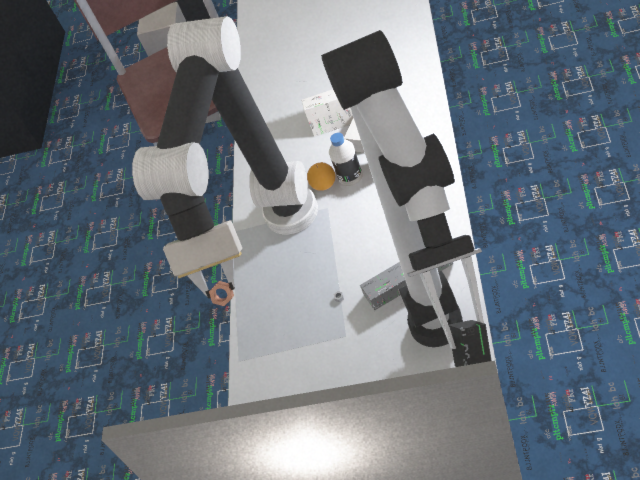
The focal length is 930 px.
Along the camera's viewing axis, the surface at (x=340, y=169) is 2.11m out.
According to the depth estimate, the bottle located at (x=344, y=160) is 2.09m from the camera.
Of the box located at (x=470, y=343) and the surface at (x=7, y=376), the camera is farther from the surface at (x=7, y=376).
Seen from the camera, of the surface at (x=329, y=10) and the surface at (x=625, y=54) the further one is the surface at (x=625, y=54).
